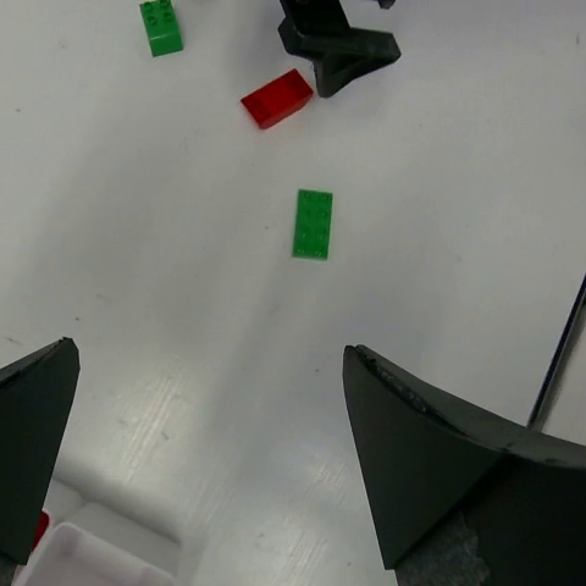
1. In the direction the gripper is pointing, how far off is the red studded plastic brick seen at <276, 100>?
0.345 m.
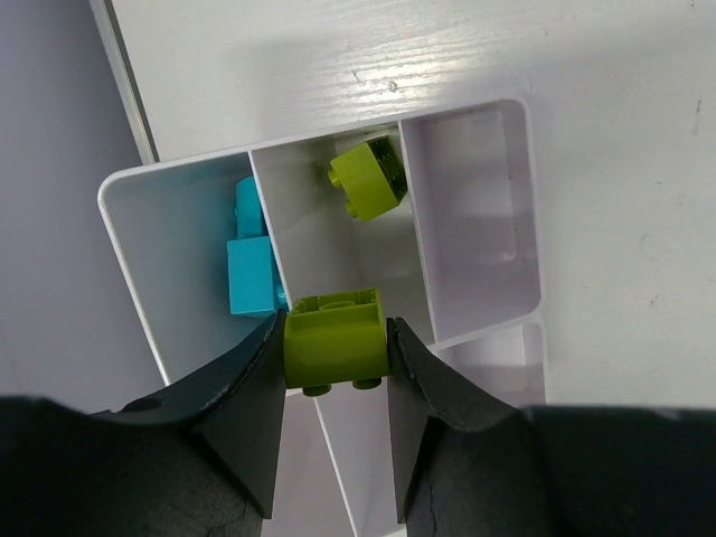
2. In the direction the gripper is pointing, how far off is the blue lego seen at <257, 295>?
0.027 m.
